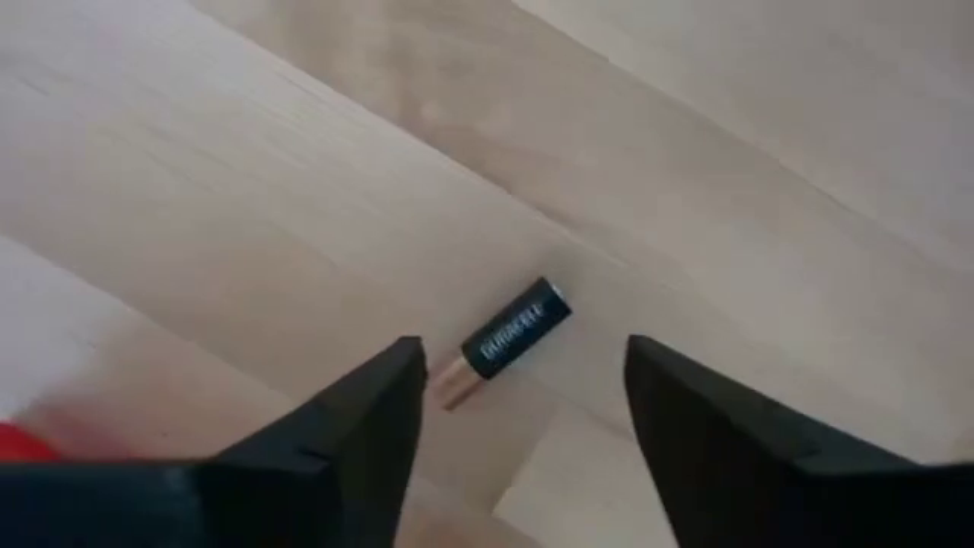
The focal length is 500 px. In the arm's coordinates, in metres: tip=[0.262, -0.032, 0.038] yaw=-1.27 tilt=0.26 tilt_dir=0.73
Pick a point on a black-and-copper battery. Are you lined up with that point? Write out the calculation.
Black-and-copper battery: pixel (536, 311)
Where the gripper would land: (534, 320)
Gap right in the picture ≈ 0.001 m
Gap up in the picture ≈ 0.003 m
Picture right, in the arm's axes = (cos(yaw), sin(yaw)) = (cos(-1.27), sin(-1.27)) = (0.296, -0.955)
Picture up, in the arm's axes = (-sin(yaw), cos(yaw)) = (0.955, 0.296)
Move = gap right × picture right + gap up × picture up = 0.001 × (0.296, -0.955) + 0.003 × (0.955, 0.296) = (0.003, 0.000) m
Goal = tip + move = (0.262, -0.032) + (0.003, 0.000) = (0.265, -0.032) m
Distance to move = √(0.003² + 0.000²) = 0.003 m
Lined up (within 0.02 m)? 0.003 < 0.02, so yes
